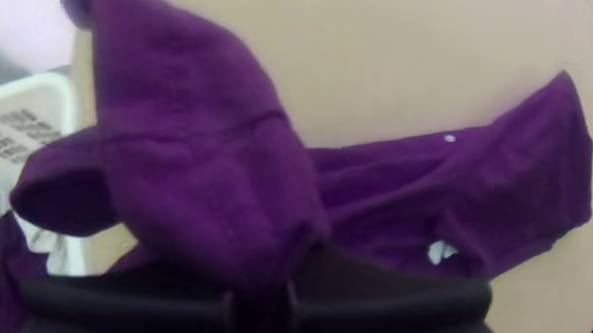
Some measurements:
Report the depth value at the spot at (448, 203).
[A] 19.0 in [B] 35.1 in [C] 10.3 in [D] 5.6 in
C
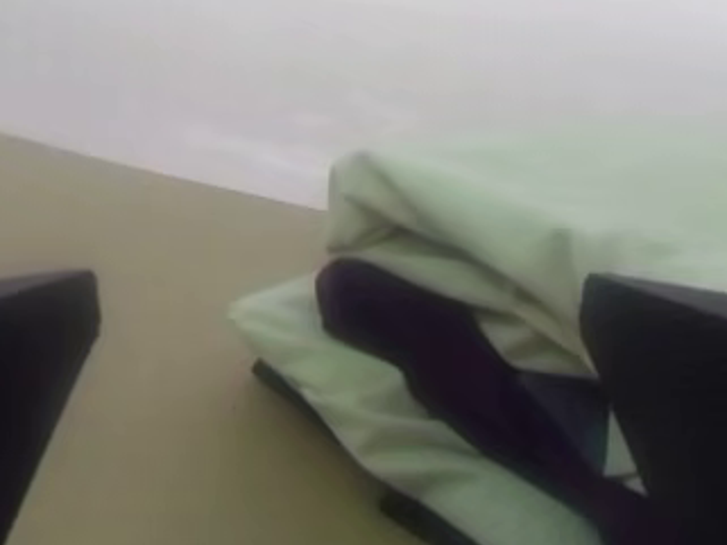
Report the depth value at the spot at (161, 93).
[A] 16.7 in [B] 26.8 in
B
